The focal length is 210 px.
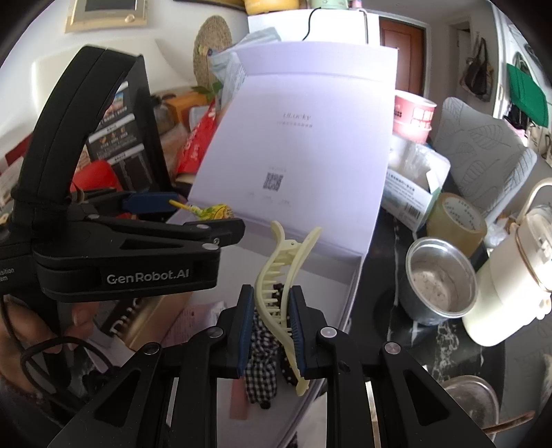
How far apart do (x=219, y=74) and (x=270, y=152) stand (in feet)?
1.179

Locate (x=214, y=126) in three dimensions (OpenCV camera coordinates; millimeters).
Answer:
(-83, -157, 272)

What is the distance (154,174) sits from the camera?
27.9 centimetres

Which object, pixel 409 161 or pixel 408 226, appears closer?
pixel 409 161

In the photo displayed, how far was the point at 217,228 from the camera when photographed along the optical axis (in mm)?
127

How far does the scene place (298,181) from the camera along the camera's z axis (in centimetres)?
21.1

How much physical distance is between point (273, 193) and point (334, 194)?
0.206ft

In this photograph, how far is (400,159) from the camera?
0.849 ft

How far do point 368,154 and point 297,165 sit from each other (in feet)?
0.247

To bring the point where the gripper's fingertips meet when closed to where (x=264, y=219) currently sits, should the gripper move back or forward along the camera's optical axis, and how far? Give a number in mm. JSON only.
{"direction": "forward", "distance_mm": 89}

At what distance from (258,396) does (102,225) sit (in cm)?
16.0

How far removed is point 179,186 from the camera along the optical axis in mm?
297

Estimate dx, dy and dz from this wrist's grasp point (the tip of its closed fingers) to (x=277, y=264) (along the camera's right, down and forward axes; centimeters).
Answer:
(0.3, -1.9, -0.2)

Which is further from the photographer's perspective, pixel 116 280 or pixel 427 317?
pixel 427 317

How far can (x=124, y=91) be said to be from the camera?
0.190 m

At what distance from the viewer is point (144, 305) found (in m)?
0.162

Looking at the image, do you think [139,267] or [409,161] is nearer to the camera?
[139,267]

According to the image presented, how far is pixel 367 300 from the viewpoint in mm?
209

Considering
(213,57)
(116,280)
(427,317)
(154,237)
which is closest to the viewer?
(116,280)

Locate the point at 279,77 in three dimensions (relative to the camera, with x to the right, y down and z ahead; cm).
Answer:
(1.2, -22.5, 24.2)

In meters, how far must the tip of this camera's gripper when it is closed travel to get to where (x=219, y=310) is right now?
0.093

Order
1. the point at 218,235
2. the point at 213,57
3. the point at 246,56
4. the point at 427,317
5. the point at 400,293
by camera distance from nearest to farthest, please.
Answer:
1. the point at 218,235
2. the point at 427,317
3. the point at 400,293
4. the point at 246,56
5. the point at 213,57

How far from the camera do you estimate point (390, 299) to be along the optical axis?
8.03 inches

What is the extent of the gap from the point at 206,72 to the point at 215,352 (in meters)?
0.557

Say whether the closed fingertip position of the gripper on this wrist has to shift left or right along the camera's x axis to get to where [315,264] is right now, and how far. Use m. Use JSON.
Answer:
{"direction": "right", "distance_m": 0.046}

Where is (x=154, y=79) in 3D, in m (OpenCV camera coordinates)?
(-0.270, -0.361, 0.335)

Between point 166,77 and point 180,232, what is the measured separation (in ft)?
1.614
